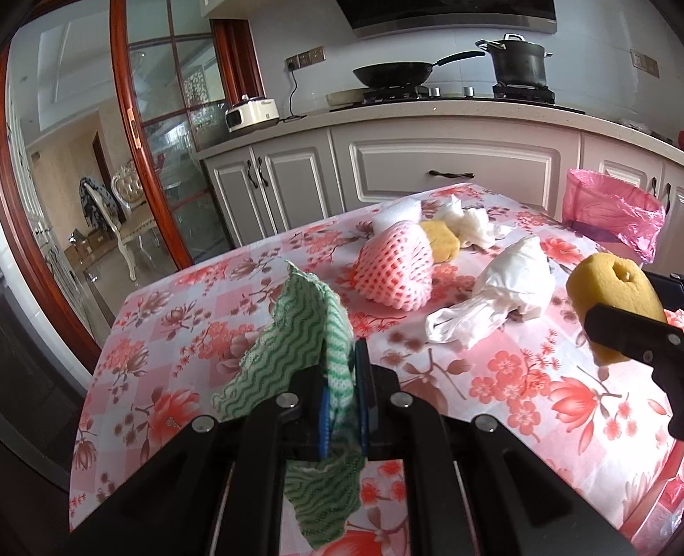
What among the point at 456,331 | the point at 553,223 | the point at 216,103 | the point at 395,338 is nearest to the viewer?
the point at 456,331

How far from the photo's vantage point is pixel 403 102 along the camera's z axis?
0.614 meters

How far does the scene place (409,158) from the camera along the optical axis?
71.1cm

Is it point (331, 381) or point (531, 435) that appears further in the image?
point (531, 435)

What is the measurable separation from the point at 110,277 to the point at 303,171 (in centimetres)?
297.7

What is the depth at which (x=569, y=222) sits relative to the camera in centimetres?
38.0

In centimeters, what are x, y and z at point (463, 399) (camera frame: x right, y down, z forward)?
(9.4, 9.4, 18.3)

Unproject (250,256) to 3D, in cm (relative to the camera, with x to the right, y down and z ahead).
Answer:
(-15.5, -3.7, 45.0)

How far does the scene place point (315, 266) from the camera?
381mm

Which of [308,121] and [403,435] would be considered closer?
[403,435]

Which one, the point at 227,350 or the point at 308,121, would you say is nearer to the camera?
the point at 227,350

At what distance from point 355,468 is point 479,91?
1.313m

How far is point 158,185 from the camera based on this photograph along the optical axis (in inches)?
42.42

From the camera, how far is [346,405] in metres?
0.088

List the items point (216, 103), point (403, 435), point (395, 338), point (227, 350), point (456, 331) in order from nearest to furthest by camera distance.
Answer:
point (403, 435)
point (456, 331)
point (395, 338)
point (227, 350)
point (216, 103)

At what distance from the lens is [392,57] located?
0.950 m

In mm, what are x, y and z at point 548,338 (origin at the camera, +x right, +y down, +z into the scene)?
(196, 57, 203)

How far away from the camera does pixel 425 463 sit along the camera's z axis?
53 mm

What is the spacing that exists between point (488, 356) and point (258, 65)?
1.859 metres

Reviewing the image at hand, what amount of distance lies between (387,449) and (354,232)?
1.319ft

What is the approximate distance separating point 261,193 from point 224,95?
2.867 feet

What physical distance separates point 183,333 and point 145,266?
2716 mm

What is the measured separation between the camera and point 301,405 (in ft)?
0.255
